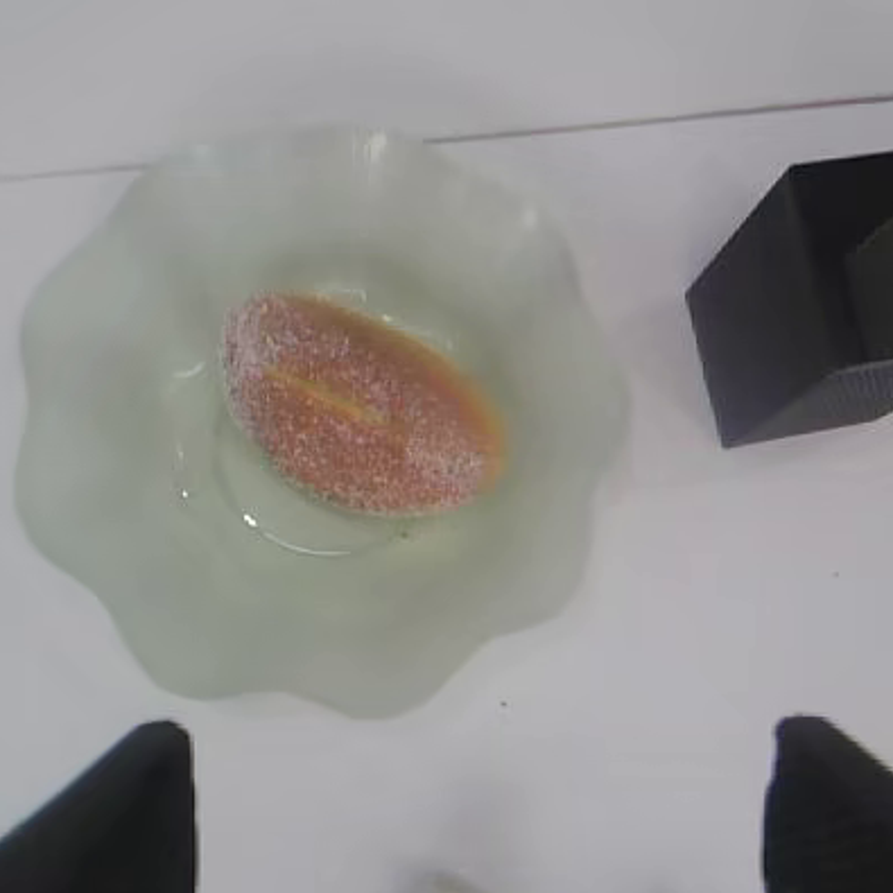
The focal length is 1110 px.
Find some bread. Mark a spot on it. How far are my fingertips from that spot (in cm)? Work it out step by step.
Where the fingertips would meet: pixel (481, 798), depth ≈ 12.0 cm
Bread: pixel (356, 408), depth ≈ 38.9 cm
Forward = object depth − fingertip depth = 38.9 − 12.0 = 26.9 cm
Right of the fingertips ≈ -3.9 cm
Down from the fingertips ≈ -6.6 cm
Distance = √(forward² + right² + down²) = √(26.9² + (-3.9)² + (-6.6)²) = 28.0 cm
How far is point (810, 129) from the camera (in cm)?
50.1
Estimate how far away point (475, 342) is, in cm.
45.0
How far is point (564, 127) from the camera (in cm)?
49.0
